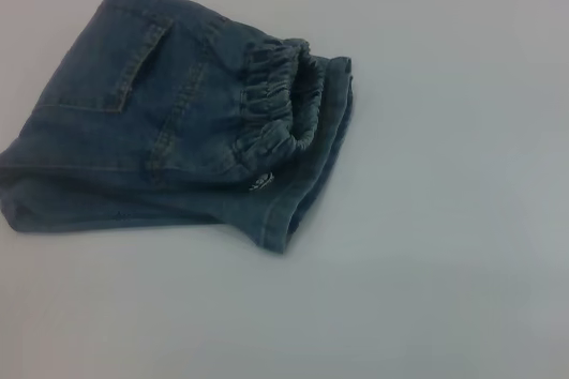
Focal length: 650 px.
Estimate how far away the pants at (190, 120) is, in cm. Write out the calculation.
True size ≈ 25.6 cm
Edge pixels: (35, 108), (345, 133)
Size in pixels = √((345 - 35)² + (133 - 108)²) = 311 px
Distance = focal length × true size / size in pixels = 650 × 25.6 / 311 = 53.5 cm
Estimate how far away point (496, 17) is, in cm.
58.9
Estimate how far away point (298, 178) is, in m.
0.491
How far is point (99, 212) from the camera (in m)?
0.511
